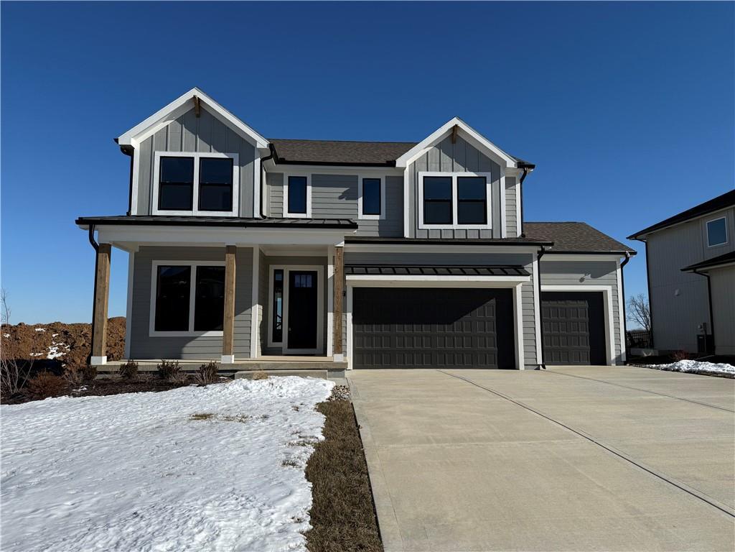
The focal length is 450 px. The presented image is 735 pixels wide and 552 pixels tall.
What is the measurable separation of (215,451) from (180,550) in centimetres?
220

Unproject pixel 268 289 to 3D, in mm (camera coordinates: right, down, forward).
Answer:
(-2964, 396, 13359)

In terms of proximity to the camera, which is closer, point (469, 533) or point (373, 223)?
point (469, 533)

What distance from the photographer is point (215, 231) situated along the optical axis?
1102 centimetres

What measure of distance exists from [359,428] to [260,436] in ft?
4.31

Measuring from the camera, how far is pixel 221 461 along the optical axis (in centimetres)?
471

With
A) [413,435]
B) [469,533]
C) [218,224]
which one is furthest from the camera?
[218,224]

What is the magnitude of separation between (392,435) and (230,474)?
2.20 meters

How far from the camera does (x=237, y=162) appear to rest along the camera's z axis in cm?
1260

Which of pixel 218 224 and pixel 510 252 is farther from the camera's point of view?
pixel 510 252

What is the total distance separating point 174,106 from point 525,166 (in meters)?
10.4

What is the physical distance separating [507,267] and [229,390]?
27.8 feet

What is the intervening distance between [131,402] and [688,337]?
19.3m

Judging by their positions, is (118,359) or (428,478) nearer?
(428,478)

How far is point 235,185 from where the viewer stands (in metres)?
12.5

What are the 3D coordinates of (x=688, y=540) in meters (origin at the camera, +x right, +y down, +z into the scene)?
(2.27, 1.87, 3.17)

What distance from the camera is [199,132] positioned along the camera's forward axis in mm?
12680

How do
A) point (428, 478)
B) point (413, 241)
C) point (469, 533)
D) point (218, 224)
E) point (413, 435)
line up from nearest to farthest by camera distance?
1. point (469, 533)
2. point (428, 478)
3. point (413, 435)
4. point (218, 224)
5. point (413, 241)

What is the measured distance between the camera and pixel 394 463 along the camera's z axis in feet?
15.6

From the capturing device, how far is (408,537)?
3.24 meters

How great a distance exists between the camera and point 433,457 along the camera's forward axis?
4.94 m

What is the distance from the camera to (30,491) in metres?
4.03

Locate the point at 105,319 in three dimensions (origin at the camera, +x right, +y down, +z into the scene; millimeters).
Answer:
(-6107, 1011, 10430)
